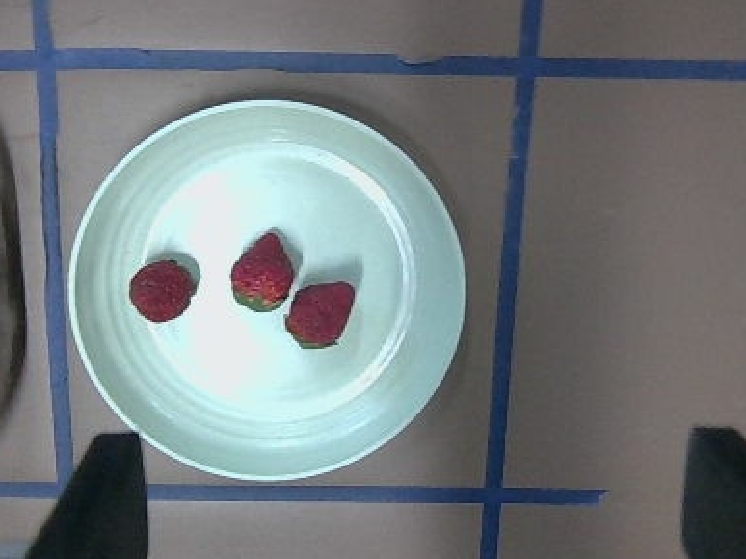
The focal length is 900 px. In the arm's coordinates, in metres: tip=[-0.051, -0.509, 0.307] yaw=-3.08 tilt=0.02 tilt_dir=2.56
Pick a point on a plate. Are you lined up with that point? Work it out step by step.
Plate: at (373, 184)
Going straight down, the gripper lands at: (375, 186)
Gap right in the image: about -0.002 m
Gap up in the image: about 0.001 m
Image right, in the arm's axes = (cos(yaw), sin(yaw)) = (cos(-3.08), sin(-3.08)) = (-0.998, -0.062)
Image up, in the arm's axes = (-sin(yaw), cos(yaw)) = (0.062, -0.998)
Move = gap right * image right + gap up * image up = -0.002 * (-0.998, -0.062) + 0.001 * (0.062, -0.998) = (0.002, -0.001) m
New position = tip + move = (-0.051, -0.509) + (0.002, -0.001) = (-0.049, -0.510) m
Distance to move = sqrt(0.002^2 + (-0.001)^2) = 0.002 m
Lined up (within 0.02 m)? 0.002 < 0.02, so yes
